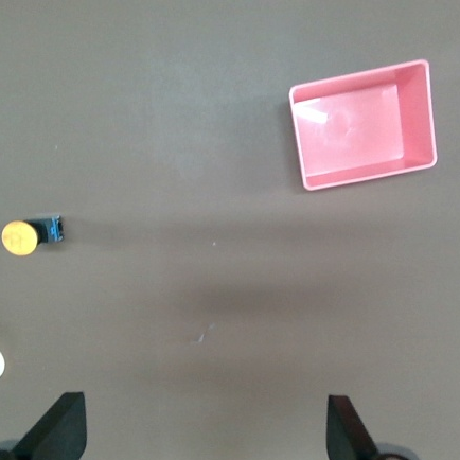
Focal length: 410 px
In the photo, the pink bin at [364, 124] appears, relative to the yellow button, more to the right.
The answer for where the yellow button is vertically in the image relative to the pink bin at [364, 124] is down.
